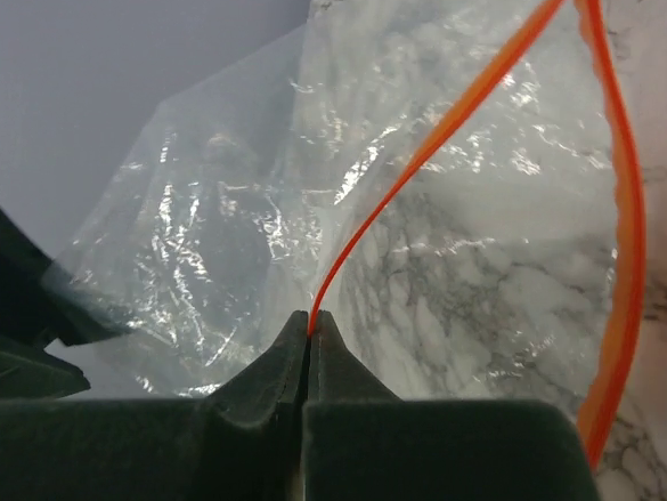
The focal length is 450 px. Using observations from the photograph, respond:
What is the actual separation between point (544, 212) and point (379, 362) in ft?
0.546

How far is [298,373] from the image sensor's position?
9.1 cm

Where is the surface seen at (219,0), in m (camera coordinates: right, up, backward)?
(-0.129, 0.283, -0.509)

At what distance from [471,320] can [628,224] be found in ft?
0.283

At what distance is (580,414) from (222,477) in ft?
0.482

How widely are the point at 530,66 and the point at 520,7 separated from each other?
2.7 centimetres

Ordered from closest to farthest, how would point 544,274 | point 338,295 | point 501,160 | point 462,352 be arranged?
point 544,274, point 501,160, point 462,352, point 338,295

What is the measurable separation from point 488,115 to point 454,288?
0.082 metres

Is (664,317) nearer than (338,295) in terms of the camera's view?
Yes

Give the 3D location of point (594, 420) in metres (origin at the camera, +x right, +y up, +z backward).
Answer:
(0.085, -0.056, -0.144)

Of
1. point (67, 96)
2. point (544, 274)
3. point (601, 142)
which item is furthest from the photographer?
point (67, 96)

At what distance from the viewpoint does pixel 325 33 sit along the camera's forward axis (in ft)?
1.414

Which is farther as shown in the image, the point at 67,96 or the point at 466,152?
the point at 67,96

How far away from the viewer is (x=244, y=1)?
1.690 feet

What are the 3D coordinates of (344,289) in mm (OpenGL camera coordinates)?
(9, -32, -363)

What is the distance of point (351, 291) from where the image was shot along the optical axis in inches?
13.73

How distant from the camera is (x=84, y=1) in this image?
479 mm

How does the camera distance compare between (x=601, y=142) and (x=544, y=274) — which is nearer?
(x=601, y=142)

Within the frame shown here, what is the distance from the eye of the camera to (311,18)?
47.6cm

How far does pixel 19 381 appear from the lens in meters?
0.227

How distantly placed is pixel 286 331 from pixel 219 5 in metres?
0.509

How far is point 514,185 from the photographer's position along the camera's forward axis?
183mm

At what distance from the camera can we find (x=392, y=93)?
0.291 metres
